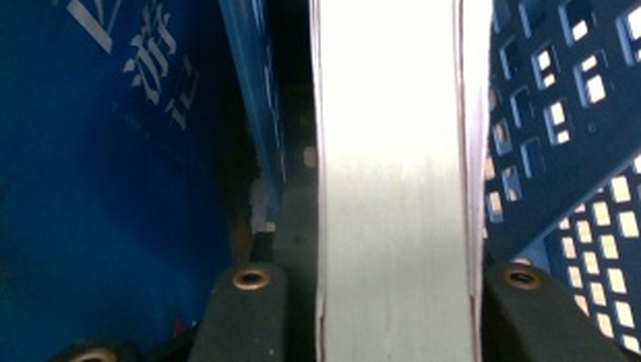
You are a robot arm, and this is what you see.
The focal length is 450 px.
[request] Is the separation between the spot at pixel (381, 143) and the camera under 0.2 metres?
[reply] yes
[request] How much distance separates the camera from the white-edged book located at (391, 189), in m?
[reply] approximately 0.065 metres
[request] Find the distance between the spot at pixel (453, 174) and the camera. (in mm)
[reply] approximately 65 millimetres
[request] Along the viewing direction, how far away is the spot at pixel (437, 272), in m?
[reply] approximately 0.065 metres
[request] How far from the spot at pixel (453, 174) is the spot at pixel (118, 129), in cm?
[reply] approximately 6.8 centimetres
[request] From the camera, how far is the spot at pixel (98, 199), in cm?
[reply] approximately 9.8 centimetres
